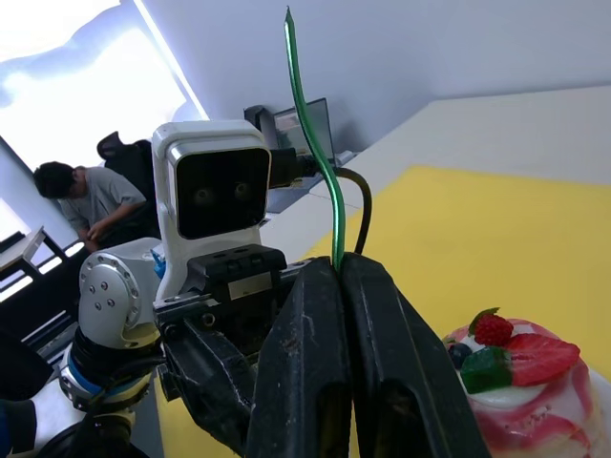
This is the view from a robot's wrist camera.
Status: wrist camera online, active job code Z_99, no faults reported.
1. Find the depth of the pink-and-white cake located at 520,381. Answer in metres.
Around 0.176 m.
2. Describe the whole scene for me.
A robot gripper with black fingers is in front of a pale table that has a yellow surface on it, with a fruit-topped dessert at the lower right. Another robot arm with a white camera-like unit is on the left. Behind it, a person in a grey shirt is leaning forward near a bright window.
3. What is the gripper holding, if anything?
It is holding a thin, shiny green stick with a pointed tip.
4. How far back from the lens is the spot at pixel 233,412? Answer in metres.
Around 0.088 m.
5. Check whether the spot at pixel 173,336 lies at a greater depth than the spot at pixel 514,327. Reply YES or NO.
NO.
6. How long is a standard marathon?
A standard marathon is about 42.2 kilometres long.
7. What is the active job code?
The active job code is Z_99.
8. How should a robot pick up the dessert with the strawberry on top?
Support it from underneath and lift it slowly and level, without squeezing the sides or pressing on the fruit.
